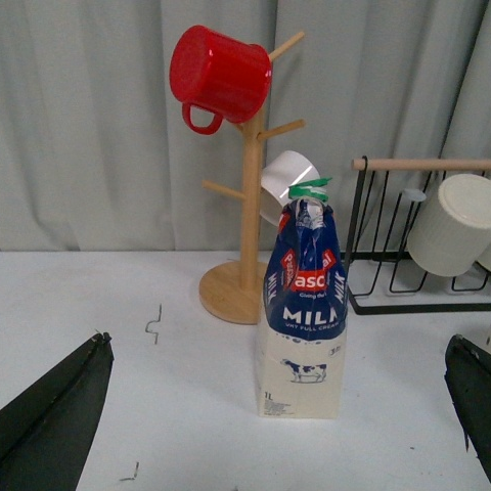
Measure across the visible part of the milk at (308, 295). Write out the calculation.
True span ≈ 7.3 cm
Opposite edges: (261, 293), (347, 298)
Span in the image = √((347 − 261)² + (298 − 293)²) = 86 px
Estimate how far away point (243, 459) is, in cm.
34.2
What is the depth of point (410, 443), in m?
0.358
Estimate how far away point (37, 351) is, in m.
0.443
